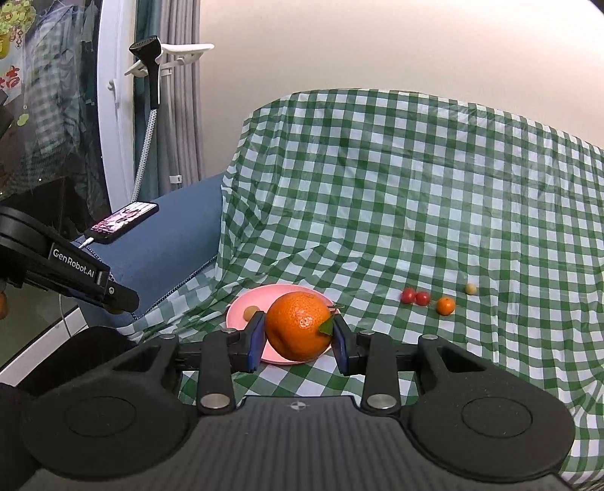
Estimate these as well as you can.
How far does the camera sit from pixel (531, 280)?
about 20.2 in

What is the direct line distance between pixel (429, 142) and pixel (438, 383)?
about 31.1 in

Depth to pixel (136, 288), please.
about 16.3 in

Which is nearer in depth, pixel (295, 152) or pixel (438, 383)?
pixel (438, 383)

